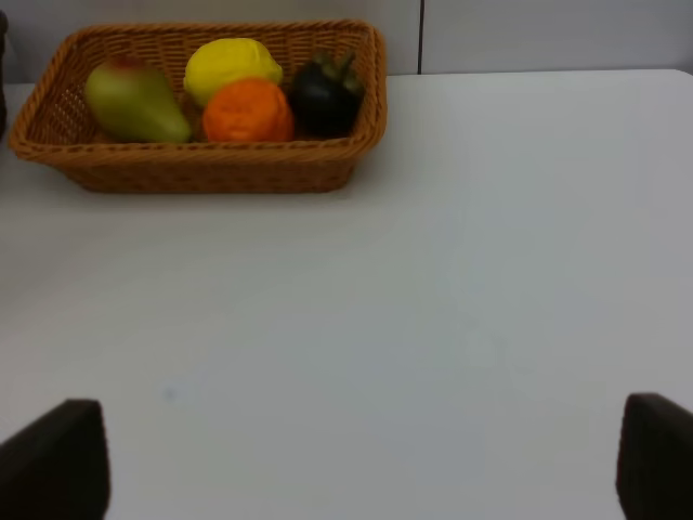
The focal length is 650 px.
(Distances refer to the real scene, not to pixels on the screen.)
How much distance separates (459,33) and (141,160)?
330 millimetres

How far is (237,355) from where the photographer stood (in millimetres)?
438

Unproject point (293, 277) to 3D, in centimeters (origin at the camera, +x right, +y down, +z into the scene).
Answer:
(-3.8, 1.0, 48.5)

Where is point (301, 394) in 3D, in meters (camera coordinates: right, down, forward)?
(-0.027, 0.083, 0.416)

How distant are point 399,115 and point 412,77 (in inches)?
2.63

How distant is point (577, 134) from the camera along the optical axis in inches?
23.13

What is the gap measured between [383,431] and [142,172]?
0.28 m

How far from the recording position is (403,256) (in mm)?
495

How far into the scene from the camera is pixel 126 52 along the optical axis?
62.7cm

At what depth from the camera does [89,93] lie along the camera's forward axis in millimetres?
546

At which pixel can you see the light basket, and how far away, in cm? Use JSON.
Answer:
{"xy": [206, 174], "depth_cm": 52.2}

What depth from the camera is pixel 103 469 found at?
0.12 meters

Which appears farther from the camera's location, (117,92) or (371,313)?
(117,92)

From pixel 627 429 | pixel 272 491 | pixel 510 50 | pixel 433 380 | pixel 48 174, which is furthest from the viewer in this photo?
pixel 510 50

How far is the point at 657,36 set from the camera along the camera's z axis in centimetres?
63.2

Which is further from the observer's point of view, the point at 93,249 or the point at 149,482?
the point at 93,249

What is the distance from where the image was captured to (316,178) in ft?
1.73

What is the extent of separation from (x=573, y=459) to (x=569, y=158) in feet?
0.93
